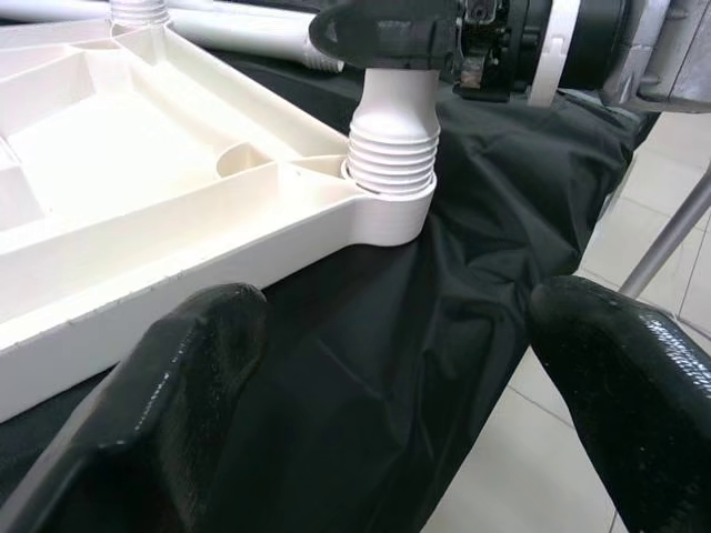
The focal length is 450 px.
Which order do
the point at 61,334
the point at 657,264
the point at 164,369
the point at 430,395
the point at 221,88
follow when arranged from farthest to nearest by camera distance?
the point at 657,264 > the point at 221,88 > the point at 430,395 > the point at 61,334 > the point at 164,369

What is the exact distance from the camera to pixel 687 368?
6.2cm

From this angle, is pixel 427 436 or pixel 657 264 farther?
pixel 657 264

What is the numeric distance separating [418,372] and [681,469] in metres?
0.117

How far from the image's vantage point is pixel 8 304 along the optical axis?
5.92 inches

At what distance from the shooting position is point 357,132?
0.202m

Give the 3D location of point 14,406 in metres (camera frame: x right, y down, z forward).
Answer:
(-0.105, 0.041, 0.136)

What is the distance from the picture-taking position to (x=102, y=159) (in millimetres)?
237

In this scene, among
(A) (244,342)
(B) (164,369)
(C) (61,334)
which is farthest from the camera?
(C) (61,334)

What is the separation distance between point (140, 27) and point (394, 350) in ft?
0.940

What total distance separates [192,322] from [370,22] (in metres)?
0.138

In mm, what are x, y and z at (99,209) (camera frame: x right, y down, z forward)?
(-120, -27, 204)

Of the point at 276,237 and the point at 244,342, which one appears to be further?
the point at 276,237

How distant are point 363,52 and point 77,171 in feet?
0.514

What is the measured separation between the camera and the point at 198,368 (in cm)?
6.8

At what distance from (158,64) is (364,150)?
0.195 meters

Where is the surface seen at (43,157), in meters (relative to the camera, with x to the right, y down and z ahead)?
(-0.165, -0.058, 0.232)

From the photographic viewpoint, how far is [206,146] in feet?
0.823

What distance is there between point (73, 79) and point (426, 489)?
302mm

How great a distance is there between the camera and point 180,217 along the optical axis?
18.2cm

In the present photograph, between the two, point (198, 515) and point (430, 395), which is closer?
point (198, 515)

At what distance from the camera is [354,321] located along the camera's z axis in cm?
19.1

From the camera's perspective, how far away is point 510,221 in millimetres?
257
